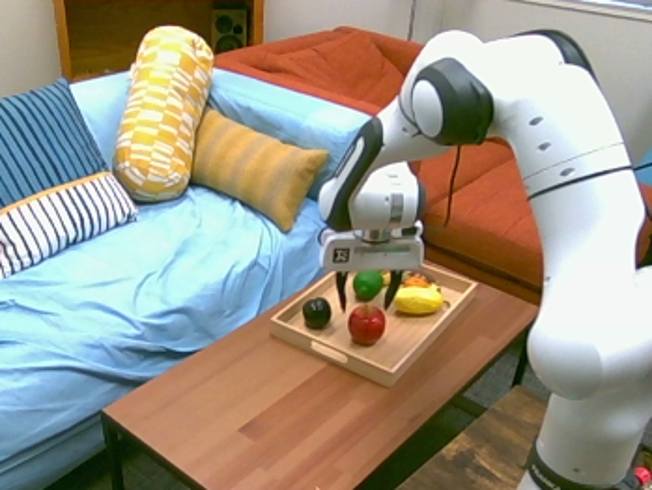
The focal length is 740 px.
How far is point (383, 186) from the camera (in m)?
1.251
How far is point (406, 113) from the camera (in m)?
1.063
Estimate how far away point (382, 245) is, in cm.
140.4
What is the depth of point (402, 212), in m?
1.253
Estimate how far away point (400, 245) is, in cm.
141.8
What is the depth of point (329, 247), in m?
1.410
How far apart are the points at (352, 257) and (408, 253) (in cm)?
10.9
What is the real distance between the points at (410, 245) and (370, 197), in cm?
21.7
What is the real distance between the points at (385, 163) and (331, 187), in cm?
14.6
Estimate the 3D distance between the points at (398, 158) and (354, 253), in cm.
33.9
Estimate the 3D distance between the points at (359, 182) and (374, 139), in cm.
8.0
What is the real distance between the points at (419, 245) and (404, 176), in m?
0.188
